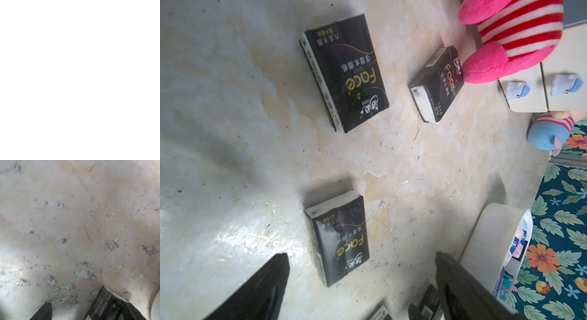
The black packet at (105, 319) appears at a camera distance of 9.0 cm.
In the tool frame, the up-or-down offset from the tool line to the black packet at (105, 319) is 0.3 cm down.
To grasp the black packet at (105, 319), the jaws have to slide right.
